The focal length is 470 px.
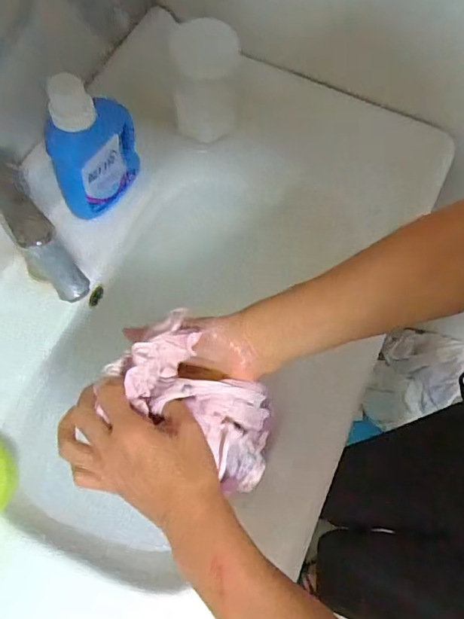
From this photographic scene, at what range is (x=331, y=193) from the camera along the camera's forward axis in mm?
701

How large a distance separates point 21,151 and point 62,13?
160mm

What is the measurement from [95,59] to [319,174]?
342mm

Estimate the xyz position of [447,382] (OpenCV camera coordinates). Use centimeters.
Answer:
(50.2, 17.1, 109.1)

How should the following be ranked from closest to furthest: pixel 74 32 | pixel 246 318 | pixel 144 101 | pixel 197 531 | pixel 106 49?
pixel 197 531 → pixel 246 318 → pixel 74 32 → pixel 106 49 → pixel 144 101

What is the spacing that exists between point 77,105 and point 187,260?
10.62 inches

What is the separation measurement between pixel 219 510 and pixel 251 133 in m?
0.509

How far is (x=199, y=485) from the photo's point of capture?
0.341 meters

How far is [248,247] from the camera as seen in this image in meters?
0.712

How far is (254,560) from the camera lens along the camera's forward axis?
31.3 cm

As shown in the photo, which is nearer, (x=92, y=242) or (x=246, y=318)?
(x=246, y=318)

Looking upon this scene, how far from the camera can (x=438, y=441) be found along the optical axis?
64.0cm

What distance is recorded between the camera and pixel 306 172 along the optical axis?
68.7 centimetres

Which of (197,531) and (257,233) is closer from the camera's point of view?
(197,531)

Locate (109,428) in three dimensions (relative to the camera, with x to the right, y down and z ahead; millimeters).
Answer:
(-96, 94, 369)

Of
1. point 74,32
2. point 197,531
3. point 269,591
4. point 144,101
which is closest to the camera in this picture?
point 269,591

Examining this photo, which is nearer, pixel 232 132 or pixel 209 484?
pixel 209 484

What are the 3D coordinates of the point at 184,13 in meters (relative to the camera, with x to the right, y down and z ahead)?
(-0.073, -0.450, 0.713)

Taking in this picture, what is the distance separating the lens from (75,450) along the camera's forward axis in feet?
1.227

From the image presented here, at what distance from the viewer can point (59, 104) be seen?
18.61 inches

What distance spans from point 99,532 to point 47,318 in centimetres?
26.2

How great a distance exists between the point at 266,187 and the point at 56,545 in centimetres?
52.4

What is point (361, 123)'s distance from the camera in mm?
670
